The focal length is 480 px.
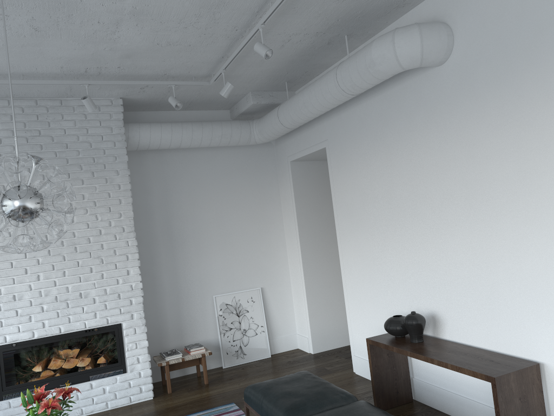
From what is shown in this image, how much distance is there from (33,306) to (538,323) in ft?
14.3

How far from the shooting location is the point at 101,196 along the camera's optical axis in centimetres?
500

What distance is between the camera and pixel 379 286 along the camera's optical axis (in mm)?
4553

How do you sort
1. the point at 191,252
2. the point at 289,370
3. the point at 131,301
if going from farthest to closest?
1. the point at 191,252
2. the point at 289,370
3. the point at 131,301

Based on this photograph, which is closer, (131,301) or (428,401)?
(428,401)

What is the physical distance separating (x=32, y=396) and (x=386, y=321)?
2661 mm

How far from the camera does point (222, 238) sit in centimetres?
610

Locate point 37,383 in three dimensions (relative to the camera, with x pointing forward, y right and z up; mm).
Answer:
(4651, -2321, -1702)

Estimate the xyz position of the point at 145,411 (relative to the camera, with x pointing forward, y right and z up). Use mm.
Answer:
(4719, -1291, -1998)

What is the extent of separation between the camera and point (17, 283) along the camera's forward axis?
4.64 m

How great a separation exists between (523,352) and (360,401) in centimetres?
112

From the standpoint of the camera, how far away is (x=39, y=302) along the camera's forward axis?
470 cm

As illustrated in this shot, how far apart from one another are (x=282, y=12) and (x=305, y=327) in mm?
3947

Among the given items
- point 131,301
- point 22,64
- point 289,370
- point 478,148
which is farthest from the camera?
point 289,370

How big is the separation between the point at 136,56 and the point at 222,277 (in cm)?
298

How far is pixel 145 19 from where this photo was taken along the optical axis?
341 centimetres

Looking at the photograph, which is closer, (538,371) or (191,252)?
(538,371)

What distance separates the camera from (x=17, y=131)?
4741 mm

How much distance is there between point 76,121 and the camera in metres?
4.98

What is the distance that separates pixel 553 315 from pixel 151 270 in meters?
4.24

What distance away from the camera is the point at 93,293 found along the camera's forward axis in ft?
16.1

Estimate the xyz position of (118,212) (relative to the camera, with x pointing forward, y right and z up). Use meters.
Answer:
(5.07, -1.67, -0.04)

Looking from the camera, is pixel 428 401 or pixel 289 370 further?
pixel 289 370
